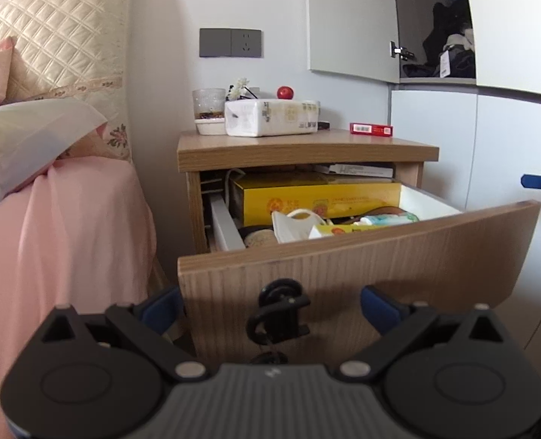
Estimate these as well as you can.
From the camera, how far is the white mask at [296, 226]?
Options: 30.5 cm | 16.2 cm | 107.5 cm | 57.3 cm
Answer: 30.5 cm
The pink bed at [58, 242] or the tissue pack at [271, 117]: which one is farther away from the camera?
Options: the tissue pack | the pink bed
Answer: the tissue pack
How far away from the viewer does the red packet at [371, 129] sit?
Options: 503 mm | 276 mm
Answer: 503 mm
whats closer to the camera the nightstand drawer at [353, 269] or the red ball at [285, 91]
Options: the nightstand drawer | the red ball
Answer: the nightstand drawer
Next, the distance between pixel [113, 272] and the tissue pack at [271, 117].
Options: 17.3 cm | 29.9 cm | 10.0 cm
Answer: 29.9 cm
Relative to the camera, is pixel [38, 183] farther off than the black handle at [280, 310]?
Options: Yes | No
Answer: Yes
